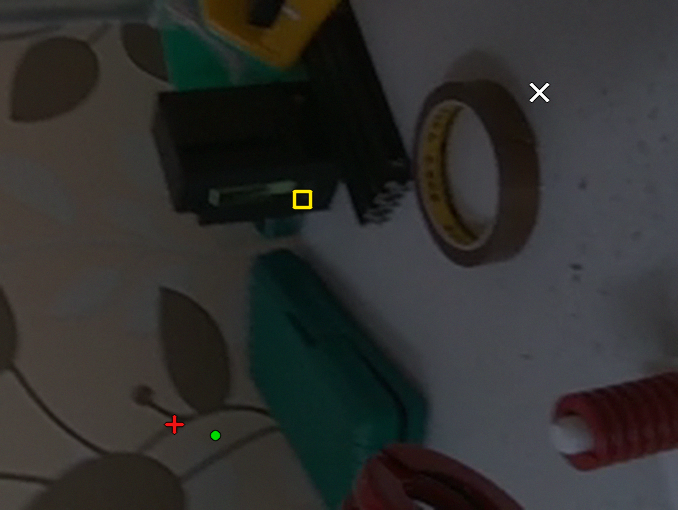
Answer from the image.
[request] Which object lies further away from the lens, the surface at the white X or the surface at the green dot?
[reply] The surface at the green dot
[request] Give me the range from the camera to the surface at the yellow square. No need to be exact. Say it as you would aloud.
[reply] Seventy-one centimetres
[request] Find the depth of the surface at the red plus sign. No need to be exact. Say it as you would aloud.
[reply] Eighty-two centimetres
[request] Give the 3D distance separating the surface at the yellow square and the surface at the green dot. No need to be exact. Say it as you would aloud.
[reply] Twenty-three centimetres
